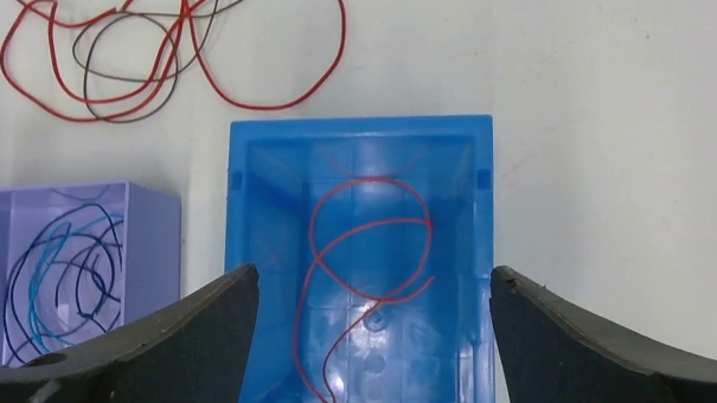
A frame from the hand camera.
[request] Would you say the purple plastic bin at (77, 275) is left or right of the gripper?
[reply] left
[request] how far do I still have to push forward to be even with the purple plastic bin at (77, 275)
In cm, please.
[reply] 13.0 cm
